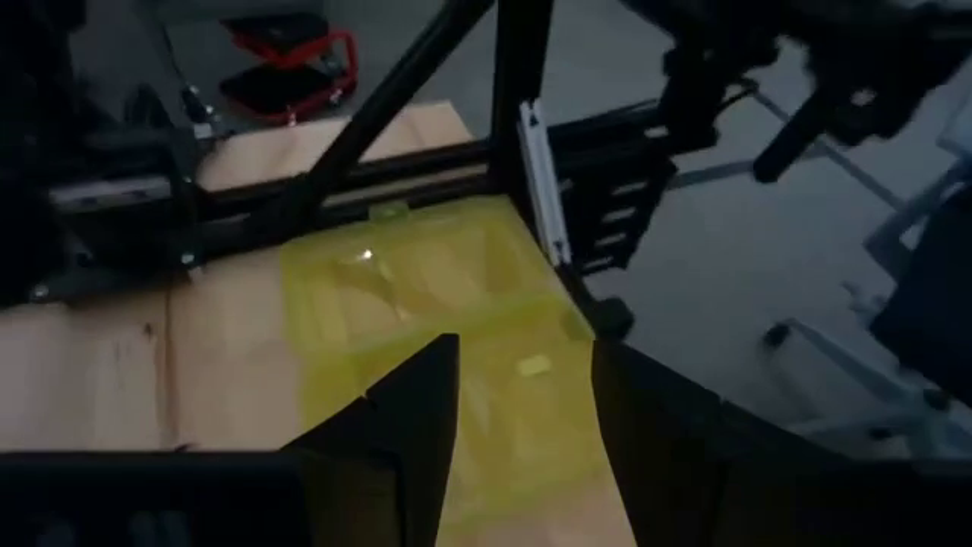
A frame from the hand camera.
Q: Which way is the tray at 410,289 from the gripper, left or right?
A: left
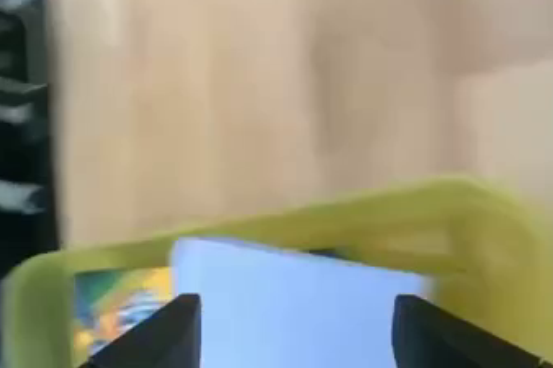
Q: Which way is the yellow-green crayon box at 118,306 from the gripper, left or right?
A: left
